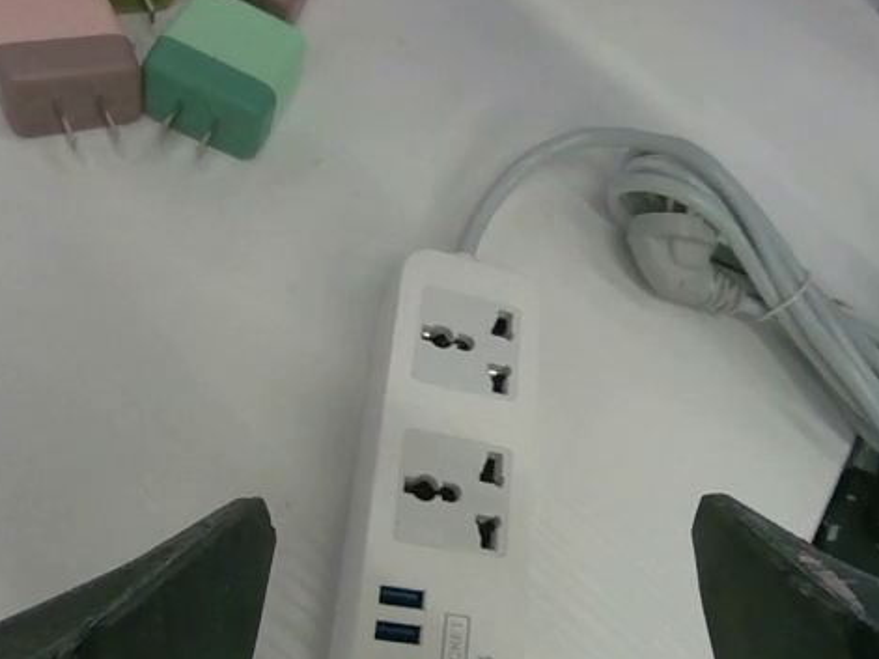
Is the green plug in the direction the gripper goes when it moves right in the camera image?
no
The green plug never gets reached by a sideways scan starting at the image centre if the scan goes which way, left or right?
right
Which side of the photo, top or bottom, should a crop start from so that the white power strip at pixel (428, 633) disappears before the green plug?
bottom
